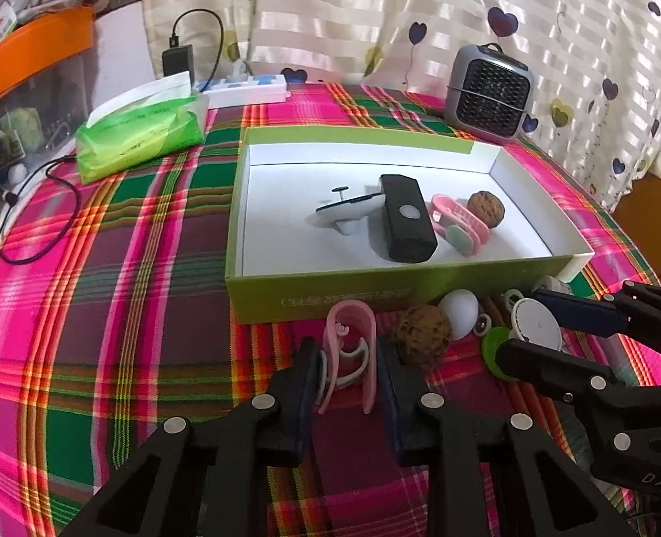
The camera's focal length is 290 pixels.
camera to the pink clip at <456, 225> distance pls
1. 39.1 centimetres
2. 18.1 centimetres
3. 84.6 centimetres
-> 2
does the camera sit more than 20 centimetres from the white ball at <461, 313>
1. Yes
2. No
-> 2
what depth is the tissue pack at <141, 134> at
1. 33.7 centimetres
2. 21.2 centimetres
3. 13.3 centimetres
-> 2
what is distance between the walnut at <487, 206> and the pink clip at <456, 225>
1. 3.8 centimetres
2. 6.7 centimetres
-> 1
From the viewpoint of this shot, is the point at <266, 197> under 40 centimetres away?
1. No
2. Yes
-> 2
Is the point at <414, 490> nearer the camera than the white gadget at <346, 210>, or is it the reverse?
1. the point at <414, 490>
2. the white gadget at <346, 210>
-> 1
